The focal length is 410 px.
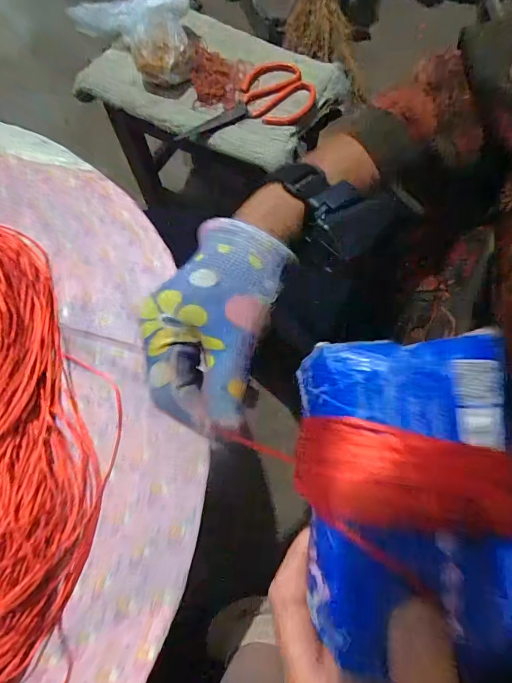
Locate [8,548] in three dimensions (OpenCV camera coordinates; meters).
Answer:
(-0.191, 0.159, 0.327)

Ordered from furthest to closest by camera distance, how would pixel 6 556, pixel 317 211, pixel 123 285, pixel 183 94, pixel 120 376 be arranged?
pixel 183 94, pixel 123 285, pixel 120 376, pixel 6 556, pixel 317 211

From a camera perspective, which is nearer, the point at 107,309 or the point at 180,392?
the point at 180,392

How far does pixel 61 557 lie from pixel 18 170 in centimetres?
41.1

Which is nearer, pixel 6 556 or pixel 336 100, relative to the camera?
pixel 6 556

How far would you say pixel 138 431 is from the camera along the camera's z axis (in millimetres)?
380

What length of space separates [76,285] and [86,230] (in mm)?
65

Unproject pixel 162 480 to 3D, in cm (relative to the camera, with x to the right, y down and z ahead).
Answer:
(-8.2, 12.2, 36.7)

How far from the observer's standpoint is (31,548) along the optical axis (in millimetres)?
331

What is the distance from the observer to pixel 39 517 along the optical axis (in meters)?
0.345

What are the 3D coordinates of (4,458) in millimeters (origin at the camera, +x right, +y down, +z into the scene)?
(-213, 99, 357)

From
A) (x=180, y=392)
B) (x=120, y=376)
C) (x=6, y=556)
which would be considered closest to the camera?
(x=180, y=392)

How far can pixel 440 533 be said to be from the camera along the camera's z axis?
14.9cm

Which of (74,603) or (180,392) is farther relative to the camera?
(74,603)

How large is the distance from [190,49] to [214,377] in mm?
533

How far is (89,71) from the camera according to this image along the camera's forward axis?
57.6 centimetres

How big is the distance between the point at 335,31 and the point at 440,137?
83.1 cm

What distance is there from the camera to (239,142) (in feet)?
1.749

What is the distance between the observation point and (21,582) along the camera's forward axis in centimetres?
31.9

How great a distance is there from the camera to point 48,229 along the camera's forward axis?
0.451 m

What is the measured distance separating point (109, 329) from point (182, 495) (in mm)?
177

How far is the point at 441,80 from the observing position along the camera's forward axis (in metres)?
0.269

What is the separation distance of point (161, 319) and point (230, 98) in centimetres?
46.6
